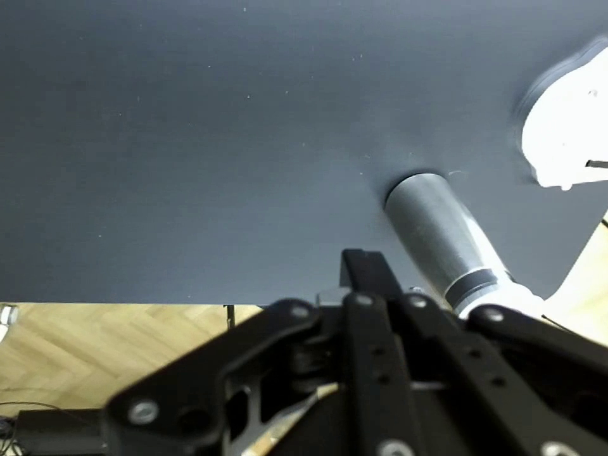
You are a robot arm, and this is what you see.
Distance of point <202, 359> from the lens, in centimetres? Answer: around 10.0 centimetres
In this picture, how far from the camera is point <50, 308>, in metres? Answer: around 1.618 metres
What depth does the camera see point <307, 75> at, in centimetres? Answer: around 54.5 centimetres
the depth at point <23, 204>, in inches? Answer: around 22.7 inches
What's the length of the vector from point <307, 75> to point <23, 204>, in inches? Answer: around 15.4 inches
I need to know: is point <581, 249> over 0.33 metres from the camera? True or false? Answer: true
